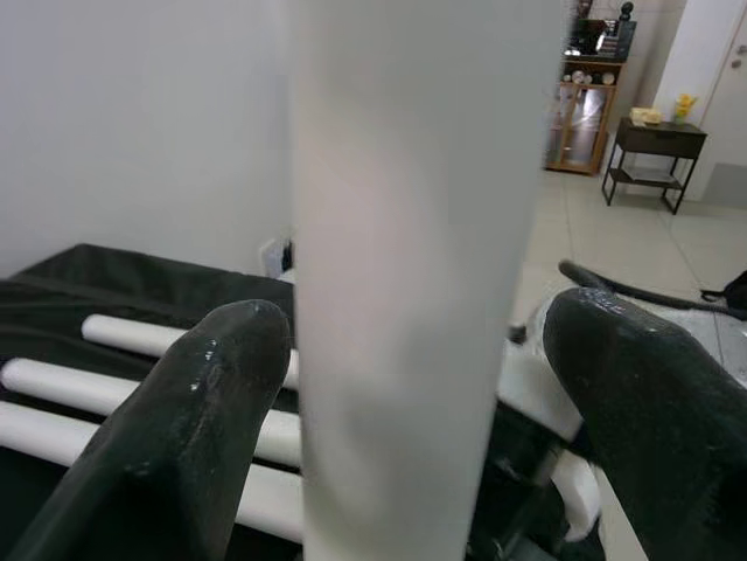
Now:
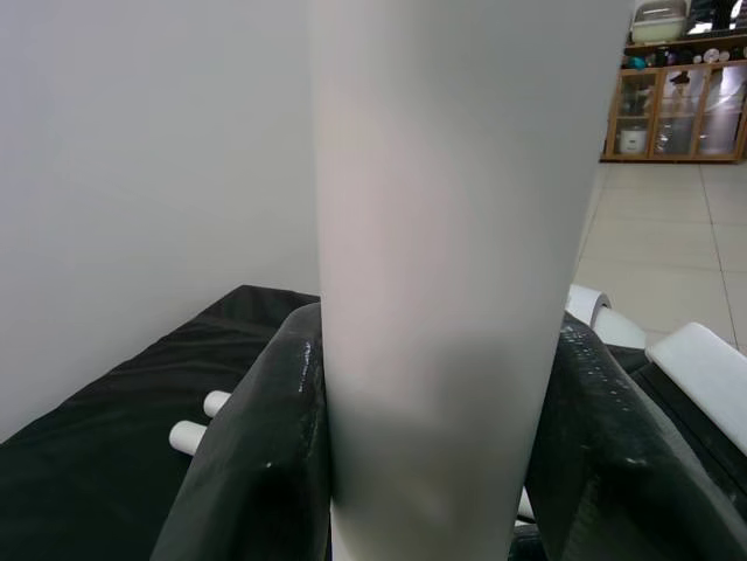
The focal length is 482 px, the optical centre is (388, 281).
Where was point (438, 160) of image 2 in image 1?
out of view
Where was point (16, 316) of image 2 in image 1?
out of view
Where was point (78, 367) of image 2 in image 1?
out of view
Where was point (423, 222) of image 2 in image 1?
out of view
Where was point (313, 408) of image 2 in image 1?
on the gripper
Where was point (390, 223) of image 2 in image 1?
out of view
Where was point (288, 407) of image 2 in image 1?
on the gripper
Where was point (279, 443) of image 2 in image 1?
on the gripper
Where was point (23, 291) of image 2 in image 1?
out of view
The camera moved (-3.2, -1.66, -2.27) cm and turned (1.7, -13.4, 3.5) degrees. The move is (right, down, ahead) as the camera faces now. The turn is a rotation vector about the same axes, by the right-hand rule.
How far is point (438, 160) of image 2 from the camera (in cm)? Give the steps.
In image 1: out of view, so can't triangulate
Depth by eye ≈ 5.2 cm
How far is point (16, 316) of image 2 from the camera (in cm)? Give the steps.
In image 1: out of view, so can't triangulate
Depth by eye ≈ 44.2 cm
